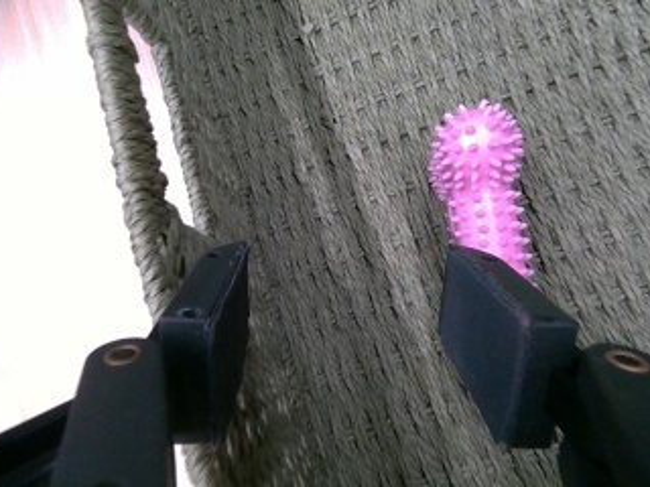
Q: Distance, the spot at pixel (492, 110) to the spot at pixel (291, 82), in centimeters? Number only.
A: 11.2
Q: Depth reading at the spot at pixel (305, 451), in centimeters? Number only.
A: 18.8
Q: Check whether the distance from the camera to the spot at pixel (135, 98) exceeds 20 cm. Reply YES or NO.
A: NO
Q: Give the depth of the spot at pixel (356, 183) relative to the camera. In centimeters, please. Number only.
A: 22.1
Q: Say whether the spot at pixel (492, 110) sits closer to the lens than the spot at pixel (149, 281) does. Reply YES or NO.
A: NO
